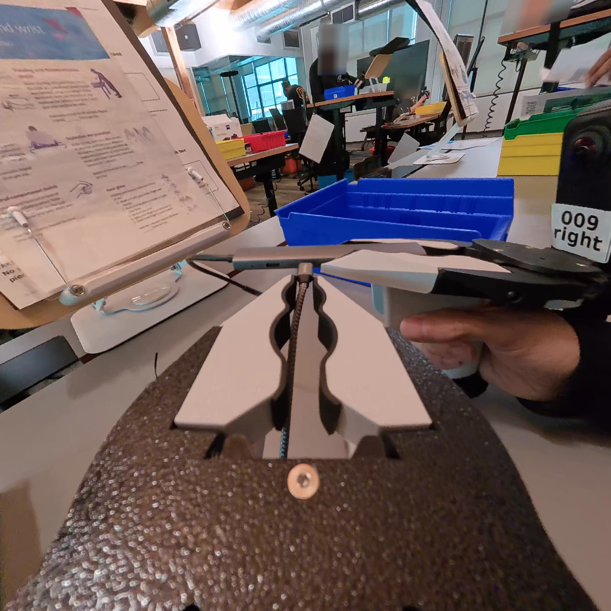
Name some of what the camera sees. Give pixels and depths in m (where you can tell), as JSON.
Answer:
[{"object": "braided usb-c cable", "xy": [294, 330]}, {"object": "blue bin", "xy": [396, 211], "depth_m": 0.479}, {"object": "slim grey hub", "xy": [284, 256], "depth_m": 0.162}]

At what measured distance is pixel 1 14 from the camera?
261 mm

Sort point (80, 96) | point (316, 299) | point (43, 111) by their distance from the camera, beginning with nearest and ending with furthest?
point (316, 299), point (43, 111), point (80, 96)

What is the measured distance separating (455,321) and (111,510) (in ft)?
0.54

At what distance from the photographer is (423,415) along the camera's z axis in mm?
66

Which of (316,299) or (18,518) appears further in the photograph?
(18,518)

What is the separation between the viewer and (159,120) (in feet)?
1.14

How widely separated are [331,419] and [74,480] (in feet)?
0.86

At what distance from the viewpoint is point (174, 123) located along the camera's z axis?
1.178 ft

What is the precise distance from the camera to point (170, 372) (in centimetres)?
7.8

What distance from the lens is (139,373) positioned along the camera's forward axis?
0.986 feet

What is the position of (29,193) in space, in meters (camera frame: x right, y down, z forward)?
(-0.273, -0.111, 0.254)

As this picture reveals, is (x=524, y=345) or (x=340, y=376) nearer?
(x=340, y=376)

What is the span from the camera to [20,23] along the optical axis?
26.9cm

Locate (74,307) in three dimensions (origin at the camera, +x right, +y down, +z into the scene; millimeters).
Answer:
(-240, 2, 266)

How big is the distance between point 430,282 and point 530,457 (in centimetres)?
15.3

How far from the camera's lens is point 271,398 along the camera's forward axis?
7.0cm

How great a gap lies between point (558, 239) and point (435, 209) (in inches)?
11.68
